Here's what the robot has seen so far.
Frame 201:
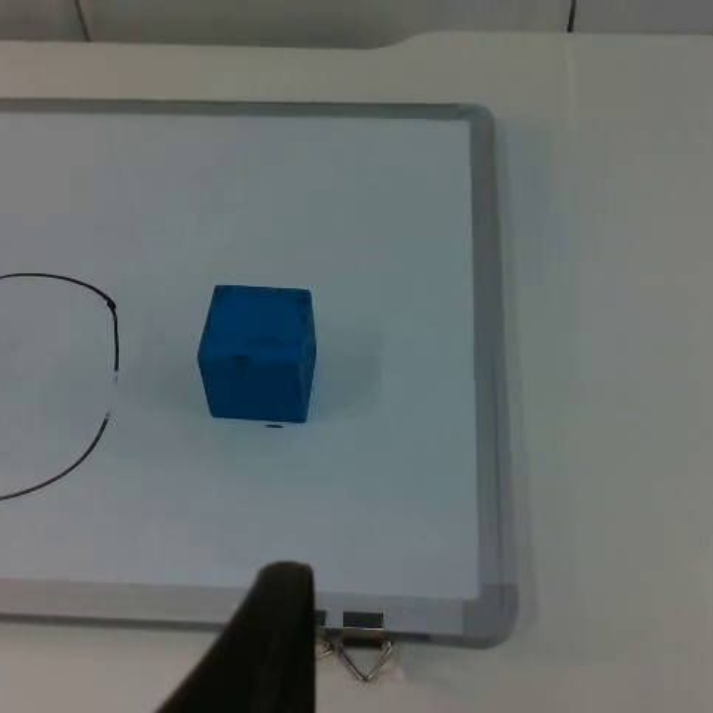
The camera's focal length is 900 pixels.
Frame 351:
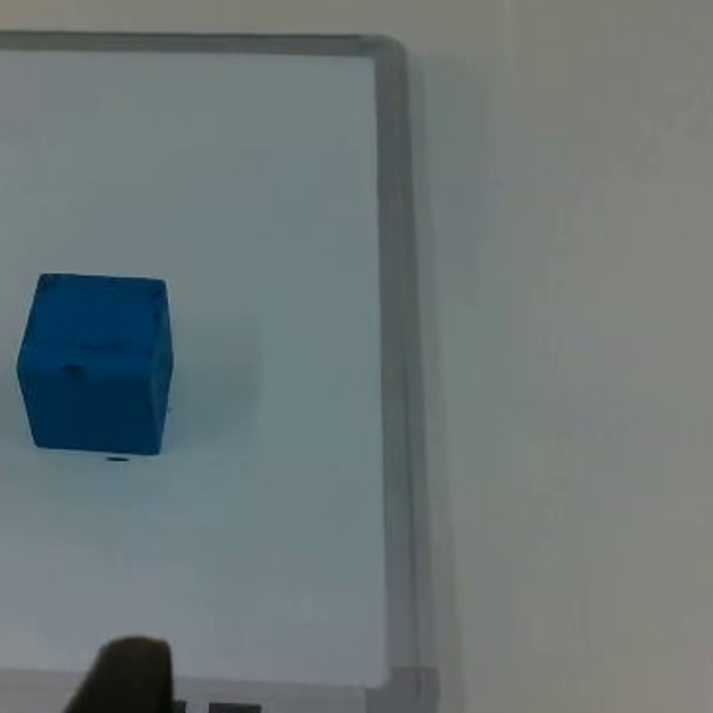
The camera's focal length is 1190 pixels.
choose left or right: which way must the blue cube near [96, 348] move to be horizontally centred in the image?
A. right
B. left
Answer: A.
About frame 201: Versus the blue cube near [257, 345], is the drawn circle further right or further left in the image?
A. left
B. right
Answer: A.
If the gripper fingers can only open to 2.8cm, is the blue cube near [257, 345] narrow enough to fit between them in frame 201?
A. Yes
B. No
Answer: B.
